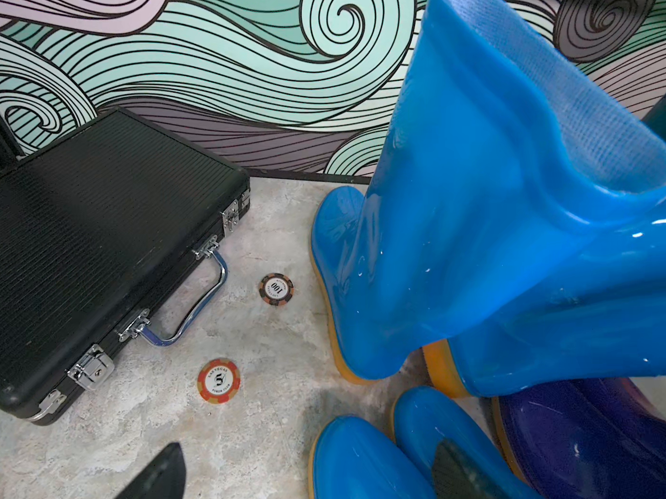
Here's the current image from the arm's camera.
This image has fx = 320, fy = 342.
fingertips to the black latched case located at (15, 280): 31 cm
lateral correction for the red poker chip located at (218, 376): Left
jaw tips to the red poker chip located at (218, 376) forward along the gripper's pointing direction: 17 cm
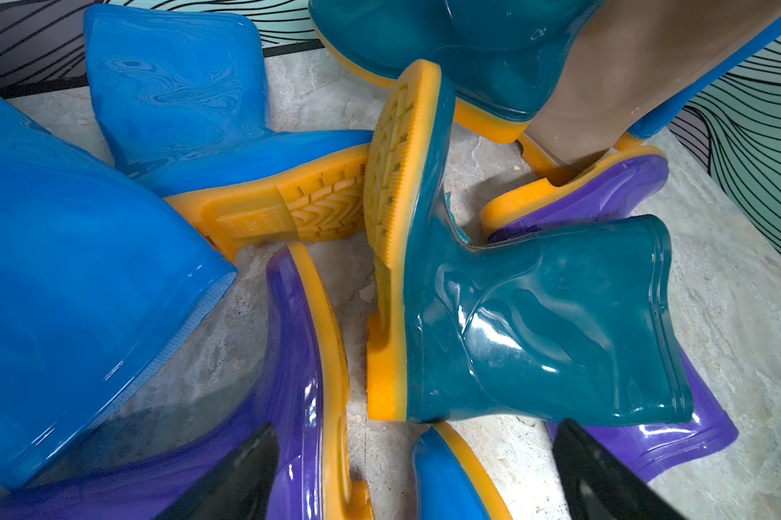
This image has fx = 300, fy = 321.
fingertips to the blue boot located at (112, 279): 20 cm
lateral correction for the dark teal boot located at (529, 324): Right
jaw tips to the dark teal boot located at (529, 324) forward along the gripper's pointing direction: 12 cm
